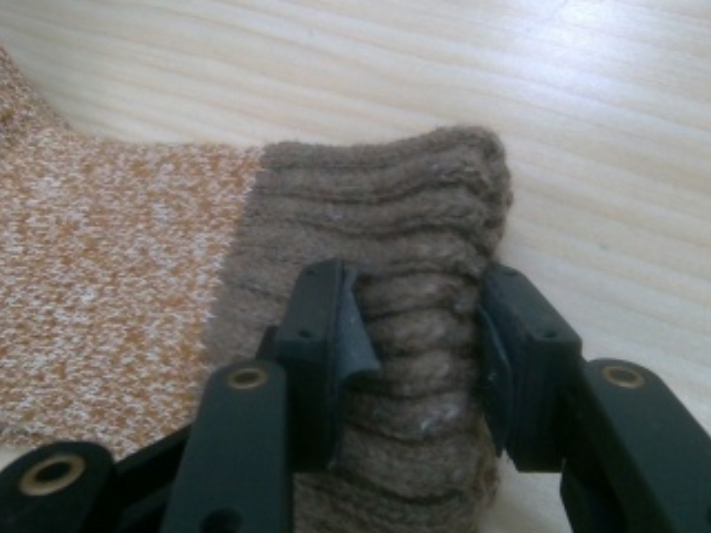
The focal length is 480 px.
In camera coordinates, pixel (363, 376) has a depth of 0.09 m.
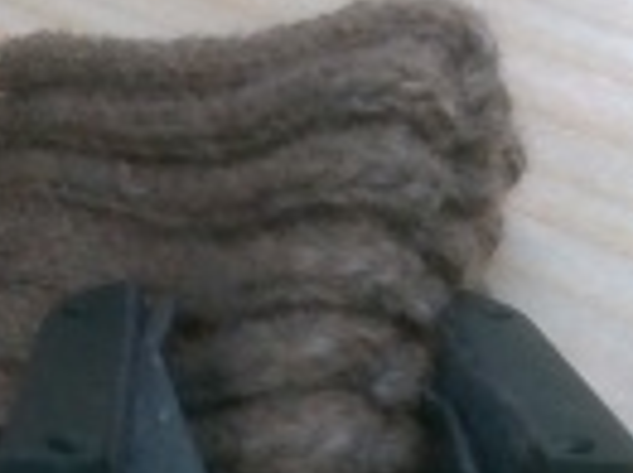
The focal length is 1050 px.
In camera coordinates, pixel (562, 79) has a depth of 0.15 m.
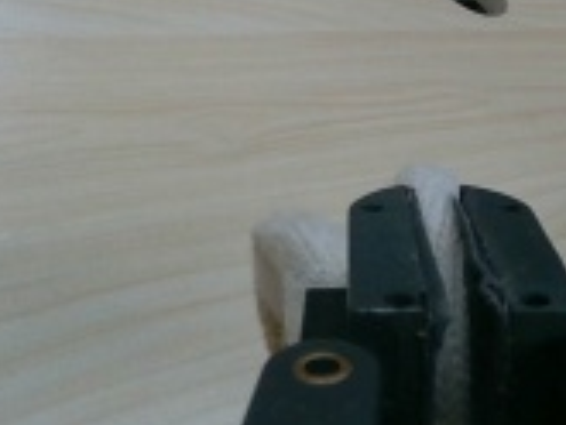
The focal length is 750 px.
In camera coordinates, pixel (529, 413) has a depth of 0.08 m.
